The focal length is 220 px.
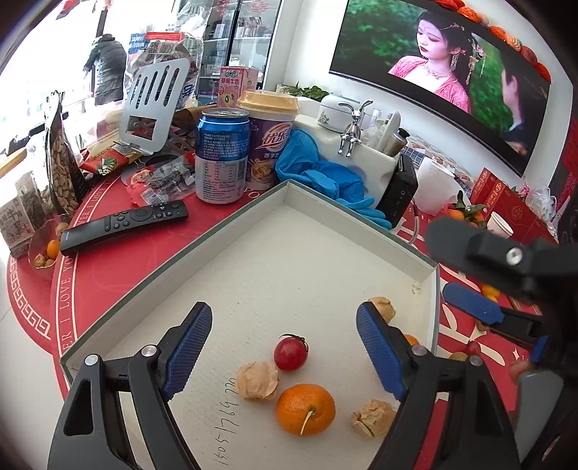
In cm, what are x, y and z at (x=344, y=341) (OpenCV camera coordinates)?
(4.8, 7.5, 16.1)

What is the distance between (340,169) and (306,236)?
109 mm

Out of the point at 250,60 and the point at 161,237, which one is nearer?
the point at 161,237

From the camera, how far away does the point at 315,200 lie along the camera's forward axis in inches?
9.86

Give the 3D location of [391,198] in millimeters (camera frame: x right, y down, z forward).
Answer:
(147, -67, 273)

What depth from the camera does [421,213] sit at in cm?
37.5

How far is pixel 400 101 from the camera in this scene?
1272 millimetres

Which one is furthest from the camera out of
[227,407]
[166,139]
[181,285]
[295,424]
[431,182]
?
[431,182]

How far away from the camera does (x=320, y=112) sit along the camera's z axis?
0.841 feet

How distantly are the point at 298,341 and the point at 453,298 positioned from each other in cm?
12.4

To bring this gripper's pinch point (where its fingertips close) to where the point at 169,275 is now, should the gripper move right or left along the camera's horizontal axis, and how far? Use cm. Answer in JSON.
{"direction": "left", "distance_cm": 8.6}

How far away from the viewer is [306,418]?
91mm

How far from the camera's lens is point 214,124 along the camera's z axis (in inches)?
7.54

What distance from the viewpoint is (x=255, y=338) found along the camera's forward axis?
0.493 ft

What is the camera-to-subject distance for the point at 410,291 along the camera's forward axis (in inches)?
8.42

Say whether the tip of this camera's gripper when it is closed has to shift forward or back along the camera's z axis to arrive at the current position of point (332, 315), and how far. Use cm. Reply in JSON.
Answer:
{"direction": "forward", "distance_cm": 4.7}

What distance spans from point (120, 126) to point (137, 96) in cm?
6.7

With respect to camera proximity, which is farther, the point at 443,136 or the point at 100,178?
the point at 443,136

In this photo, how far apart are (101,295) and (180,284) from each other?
0.264 ft

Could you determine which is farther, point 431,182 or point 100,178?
point 431,182

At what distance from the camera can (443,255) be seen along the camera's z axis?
6.2cm

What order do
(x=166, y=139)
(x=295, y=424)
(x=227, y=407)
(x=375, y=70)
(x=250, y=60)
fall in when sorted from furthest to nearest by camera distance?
1. (x=250, y=60)
2. (x=375, y=70)
3. (x=166, y=139)
4. (x=227, y=407)
5. (x=295, y=424)

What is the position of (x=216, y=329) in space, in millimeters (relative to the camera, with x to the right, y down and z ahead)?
(-48, 60, 149)

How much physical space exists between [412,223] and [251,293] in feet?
1.00

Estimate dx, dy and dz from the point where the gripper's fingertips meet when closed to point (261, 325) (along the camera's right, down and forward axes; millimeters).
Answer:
(-16, 24, 28)

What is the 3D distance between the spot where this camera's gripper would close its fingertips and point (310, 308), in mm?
55

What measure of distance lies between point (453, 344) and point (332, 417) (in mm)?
175
